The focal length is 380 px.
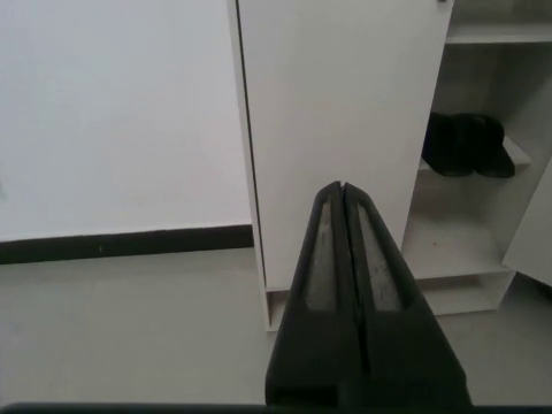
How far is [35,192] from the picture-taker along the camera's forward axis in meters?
0.904

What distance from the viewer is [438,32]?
1.470 ft

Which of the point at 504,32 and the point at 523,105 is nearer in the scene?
the point at 504,32

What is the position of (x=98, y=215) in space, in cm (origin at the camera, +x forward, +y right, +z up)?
(95.0, -42.6, -2.1)

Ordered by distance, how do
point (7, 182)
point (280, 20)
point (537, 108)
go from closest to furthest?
1. point (280, 20)
2. point (537, 108)
3. point (7, 182)

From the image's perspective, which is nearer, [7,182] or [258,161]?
[258,161]

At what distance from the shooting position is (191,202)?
3.084 ft

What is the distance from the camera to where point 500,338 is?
0.783 metres

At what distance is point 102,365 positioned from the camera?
2.635 ft

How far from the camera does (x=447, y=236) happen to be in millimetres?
819

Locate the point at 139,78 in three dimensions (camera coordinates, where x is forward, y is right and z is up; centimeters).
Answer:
(76.0, -26.3, 24.9)

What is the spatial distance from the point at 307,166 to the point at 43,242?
768mm

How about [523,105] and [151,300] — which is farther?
[151,300]

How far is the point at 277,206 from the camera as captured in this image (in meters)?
0.590

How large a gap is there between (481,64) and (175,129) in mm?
668

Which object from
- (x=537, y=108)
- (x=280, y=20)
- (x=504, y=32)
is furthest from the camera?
(x=537, y=108)

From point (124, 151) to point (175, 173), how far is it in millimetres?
113

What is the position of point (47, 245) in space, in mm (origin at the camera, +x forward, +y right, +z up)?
(985, -564, -96)

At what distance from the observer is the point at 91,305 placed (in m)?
0.917

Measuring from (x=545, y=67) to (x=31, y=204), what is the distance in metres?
1.102

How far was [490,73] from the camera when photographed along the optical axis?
77.7cm

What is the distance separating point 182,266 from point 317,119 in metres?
0.624

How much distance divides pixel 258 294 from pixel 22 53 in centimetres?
66.8
